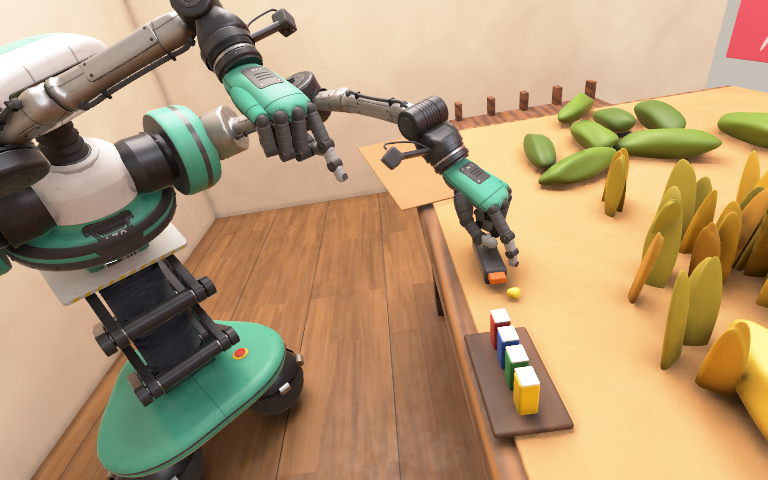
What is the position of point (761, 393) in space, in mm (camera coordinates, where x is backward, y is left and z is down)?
(-346, -336, 137)

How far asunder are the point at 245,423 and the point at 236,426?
0.03 metres

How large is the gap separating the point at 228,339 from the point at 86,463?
0.74 meters

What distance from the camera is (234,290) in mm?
1973

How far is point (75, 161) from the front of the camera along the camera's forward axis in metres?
0.70

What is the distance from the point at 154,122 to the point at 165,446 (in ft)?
2.57

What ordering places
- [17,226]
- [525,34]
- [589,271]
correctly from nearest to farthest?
1. [589,271]
2. [17,226]
3. [525,34]

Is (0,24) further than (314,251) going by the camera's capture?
No

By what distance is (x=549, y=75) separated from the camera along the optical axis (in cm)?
238.0

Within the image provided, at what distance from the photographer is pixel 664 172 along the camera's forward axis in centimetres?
81.1

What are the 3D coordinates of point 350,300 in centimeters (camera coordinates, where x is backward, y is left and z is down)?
(-176.5, 15.2, 27.5)

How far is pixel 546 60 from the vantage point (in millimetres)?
2336

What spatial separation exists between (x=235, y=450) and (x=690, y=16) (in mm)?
3143

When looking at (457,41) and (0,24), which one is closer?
(0,24)

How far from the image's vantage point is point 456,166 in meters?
0.59

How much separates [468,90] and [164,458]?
231.7 centimetres

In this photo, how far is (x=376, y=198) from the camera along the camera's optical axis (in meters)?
2.66

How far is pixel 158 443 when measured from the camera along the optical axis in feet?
3.22

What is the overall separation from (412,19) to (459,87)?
47.5 centimetres

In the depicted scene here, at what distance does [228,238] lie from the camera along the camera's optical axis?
8.146ft

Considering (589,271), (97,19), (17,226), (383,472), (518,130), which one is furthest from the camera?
(97,19)

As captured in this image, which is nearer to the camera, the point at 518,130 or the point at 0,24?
the point at 518,130

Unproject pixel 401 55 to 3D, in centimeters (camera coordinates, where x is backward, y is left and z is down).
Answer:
(-228.8, -10.3, -108.6)
